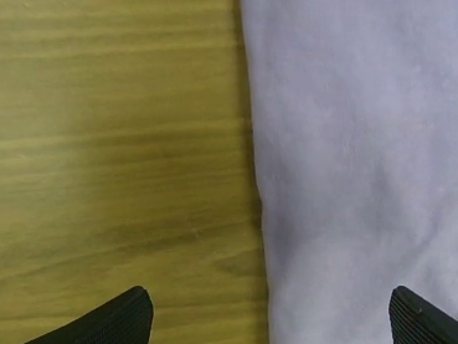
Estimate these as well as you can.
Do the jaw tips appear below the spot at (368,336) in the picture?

No.

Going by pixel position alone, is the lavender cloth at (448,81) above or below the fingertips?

Above.

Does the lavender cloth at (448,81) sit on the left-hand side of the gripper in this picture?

No.

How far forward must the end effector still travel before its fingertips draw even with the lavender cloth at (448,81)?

Approx. 7.6 centimetres.

